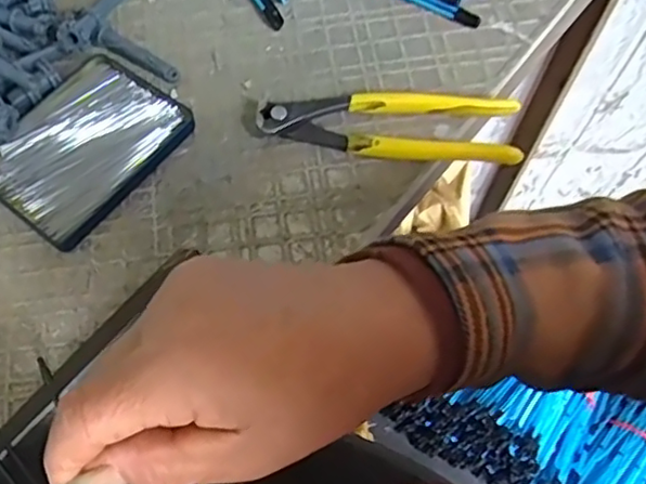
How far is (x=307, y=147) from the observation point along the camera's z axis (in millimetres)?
438

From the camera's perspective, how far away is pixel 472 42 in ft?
1.589

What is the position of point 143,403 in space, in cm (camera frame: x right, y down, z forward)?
(-5.2, 4.7, 17.9)

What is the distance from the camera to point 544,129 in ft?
3.033

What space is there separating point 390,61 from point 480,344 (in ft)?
0.982

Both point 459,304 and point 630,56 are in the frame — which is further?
point 630,56

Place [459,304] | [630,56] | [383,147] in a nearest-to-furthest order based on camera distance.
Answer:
1. [459,304]
2. [383,147]
3. [630,56]

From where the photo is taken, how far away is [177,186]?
421mm

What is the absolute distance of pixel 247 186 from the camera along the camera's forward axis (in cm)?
42.1

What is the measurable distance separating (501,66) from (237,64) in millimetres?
181

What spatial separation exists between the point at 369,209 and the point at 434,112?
84 mm

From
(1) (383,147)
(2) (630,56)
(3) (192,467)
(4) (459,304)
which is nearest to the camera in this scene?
(3) (192,467)

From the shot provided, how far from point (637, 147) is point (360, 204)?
57.5 centimetres

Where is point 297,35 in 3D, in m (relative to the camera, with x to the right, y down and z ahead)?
(-0.021, -0.147, 0.485)

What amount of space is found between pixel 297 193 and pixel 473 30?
0.179 m

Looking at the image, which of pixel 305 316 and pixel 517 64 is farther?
pixel 517 64

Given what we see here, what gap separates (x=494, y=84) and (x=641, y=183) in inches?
20.12

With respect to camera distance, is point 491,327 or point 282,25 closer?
point 491,327

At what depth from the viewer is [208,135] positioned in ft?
1.448

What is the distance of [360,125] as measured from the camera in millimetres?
446

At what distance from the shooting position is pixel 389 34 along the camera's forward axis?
488 millimetres

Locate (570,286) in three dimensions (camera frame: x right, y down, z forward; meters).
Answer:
(0.088, 0.017, 0.245)

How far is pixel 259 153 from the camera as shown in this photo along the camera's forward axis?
43.4cm
